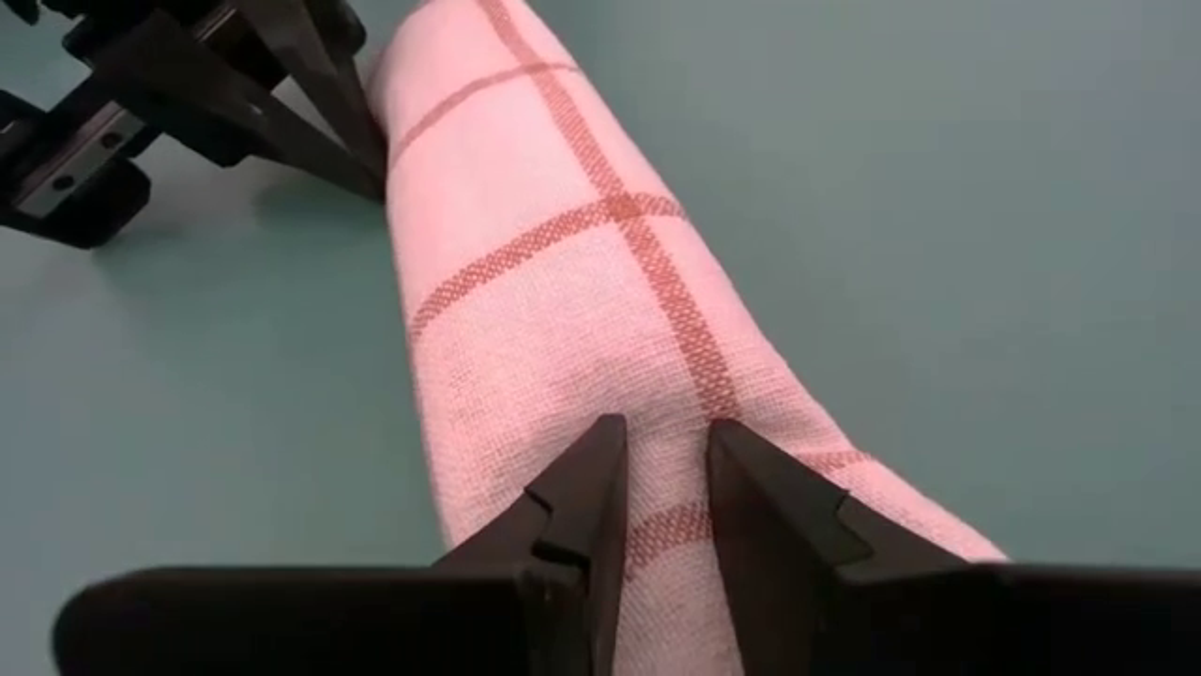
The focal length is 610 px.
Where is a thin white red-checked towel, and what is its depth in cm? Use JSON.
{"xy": [577, 318], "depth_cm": 11.3}
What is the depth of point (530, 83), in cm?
14.9
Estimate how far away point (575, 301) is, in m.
0.115
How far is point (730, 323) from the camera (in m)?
0.111
